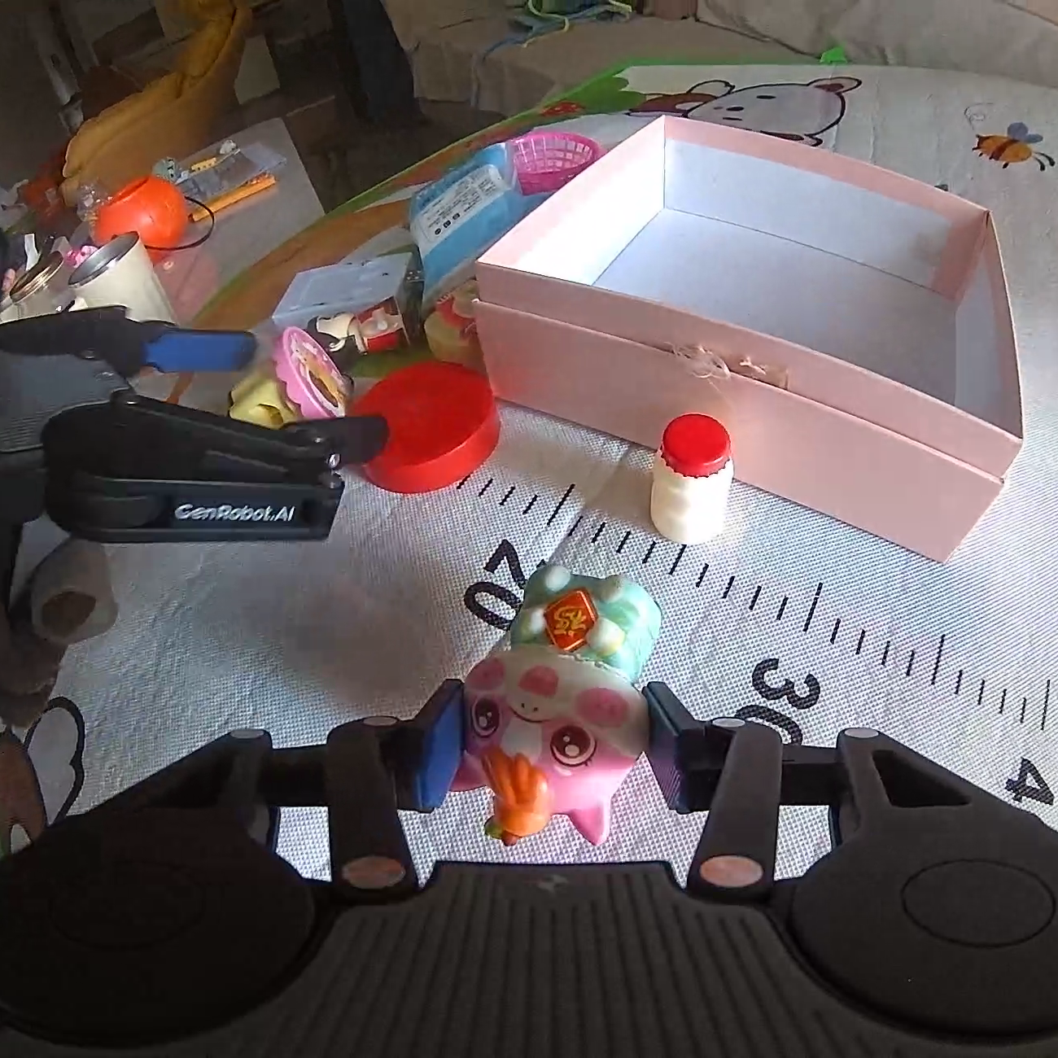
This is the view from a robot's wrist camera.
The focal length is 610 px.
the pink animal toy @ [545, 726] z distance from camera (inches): 4.8
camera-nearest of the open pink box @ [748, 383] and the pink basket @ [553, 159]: open pink box
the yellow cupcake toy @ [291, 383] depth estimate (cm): 22.3
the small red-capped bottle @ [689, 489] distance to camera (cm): 19.4
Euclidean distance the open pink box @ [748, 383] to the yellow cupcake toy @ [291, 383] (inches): 6.8
